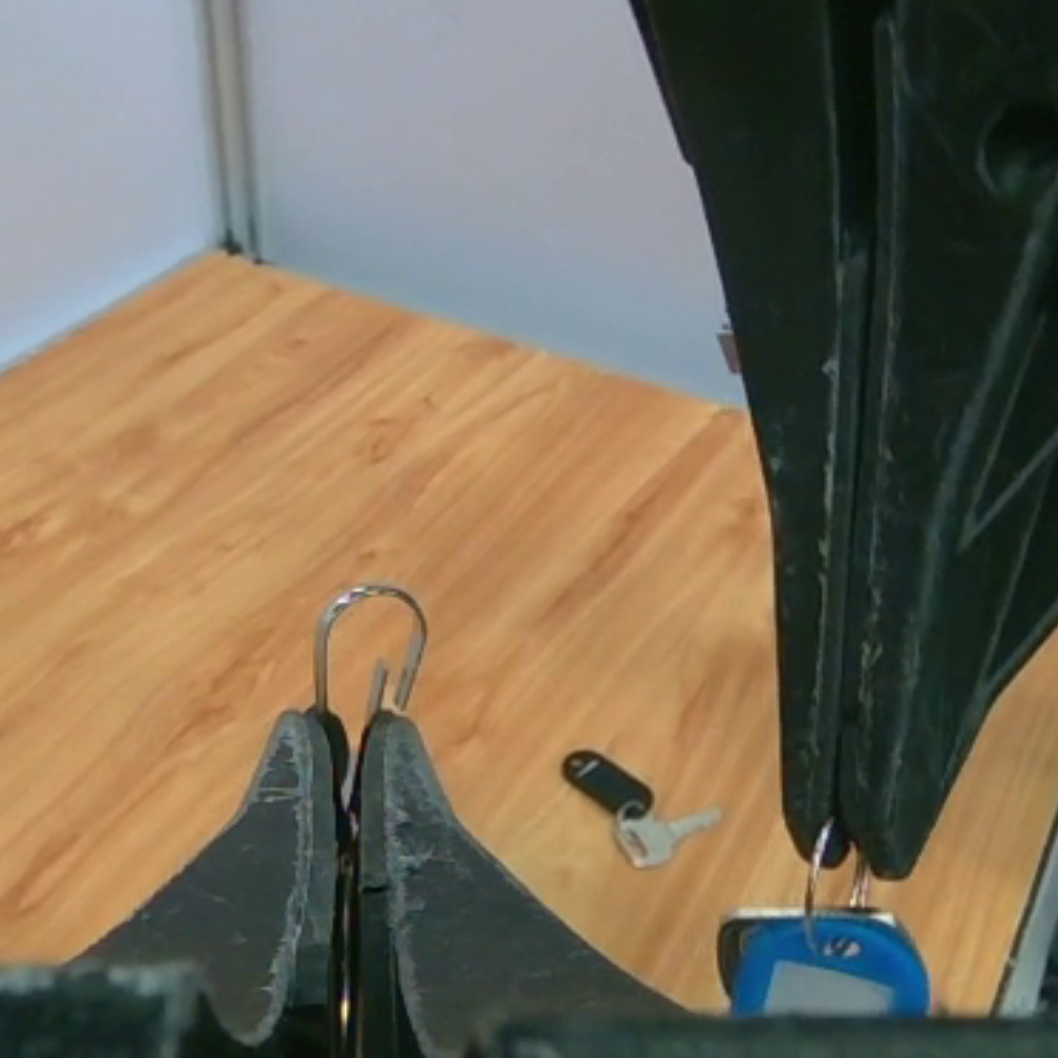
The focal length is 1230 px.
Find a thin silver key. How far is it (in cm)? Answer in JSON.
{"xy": [644, 834], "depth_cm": 54.7}
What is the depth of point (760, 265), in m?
0.14
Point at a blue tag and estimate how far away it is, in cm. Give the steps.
Pixel: (837, 971)
Edge pixels: (732, 966), (922, 963)
Apparent span = √((922 − 732)² + (966 − 963)²) = 190 px
Actual span ≈ 2.2 cm
Distance from the camera = focal length × actual span / apparent span = 1230 × 2.2 / 190 = 14.2 cm
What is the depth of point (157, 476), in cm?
77.1
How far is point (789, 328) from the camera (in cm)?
14.4
